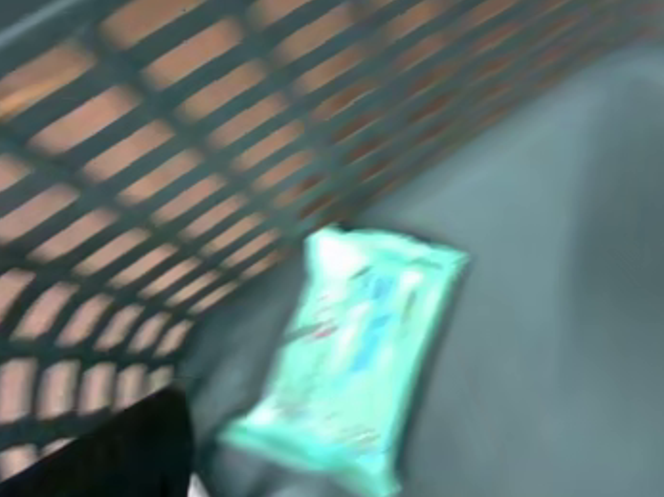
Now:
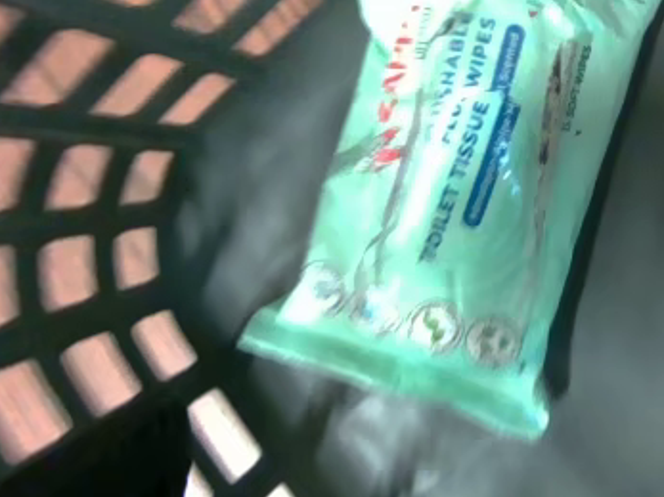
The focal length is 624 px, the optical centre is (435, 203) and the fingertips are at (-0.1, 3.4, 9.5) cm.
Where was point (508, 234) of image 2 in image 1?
[381, 378]
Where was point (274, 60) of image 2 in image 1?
[256, 280]
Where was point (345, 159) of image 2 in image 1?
[293, 336]
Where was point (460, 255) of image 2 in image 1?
[355, 388]
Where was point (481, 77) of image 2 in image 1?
[374, 298]
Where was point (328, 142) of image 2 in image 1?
[278, 329]
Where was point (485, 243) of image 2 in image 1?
[370, 383]
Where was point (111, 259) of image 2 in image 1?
[149, 382]
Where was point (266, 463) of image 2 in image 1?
out of view
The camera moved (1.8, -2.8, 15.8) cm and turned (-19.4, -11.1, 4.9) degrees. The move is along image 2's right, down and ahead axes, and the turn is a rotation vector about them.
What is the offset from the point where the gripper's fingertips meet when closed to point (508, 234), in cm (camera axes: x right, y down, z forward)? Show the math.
Same point in image 1: (381, 378)
Lens distortion: small
Without the rotation = (381, 378) rotated by (19.4, 11.1, -4.9) degrees = (509, 161)
Shift in y = 161 − 234 = -73 px
Pixels from centre = 161 − 203 = -42 px
Depth = (focal length × move down − pixels from centre × move ahead) ÷ shift = (624 × (-2.8) − (-42) × 15.8) ÷ (-73) = (-1747.2 − (-663.6)) ÷ (-73) = -1083.6 ÷ (-73) = 14.8 cm
Right of the camera = (x − centre x) × depth ÷ focal length = (508 − 435) × 14.8 ÷ 624 = 1.7 cm
Down from the camera = (y − centre y) × depth ÷ focal length = (234 − 203) × 14.8 ÷ 624 = 0.7 cm
From the fingertips = (right, down, depth) − fingertips = (1.7, 0.7, 14.8) − (-0.1, 3.4, 9.5) = (1.8, -2.7, 5.3) cm
If I closed now, would that point be between the fingertips? no
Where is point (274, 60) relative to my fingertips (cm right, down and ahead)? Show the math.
Same point in image 1: (256, 280)
Lens distortion: small
Without the rotation = (256, 280) rotated by (19.4, 11.1, -4.9) degrees = (379, 77)
Shift in x = 379 − 274 = 105 px
Pixels from centre = 379 − 435 = -56 px
Depth = (focal length × move right − pixels from centre × move ahead) ÷ shift = (624 × 1.8 − (-56) × 15.8) ÷ 105 = (1123.2 − (-884.8)) ÷ 105 = 2008 ÷ 105 = 19.1 cm
Right of the camera = (x − centre x) × depth ÷ focal length = (274 − 435) × 19.1 ÷ 624 = -4.9 cm
Down from the camera = (y − centre y) × depth ÷ focal length = (60 − 203) × 19.1 ÷ 624 = -4.4 cm
From the fingertips = (right, down, depth) − fingertips = (-4.9, -4.4, 19.1) − (-0.1, 3.4, 9.5) = (-4.8, -7.8, 9.6) cm
If I closed now, would that point be between the fingertips? no
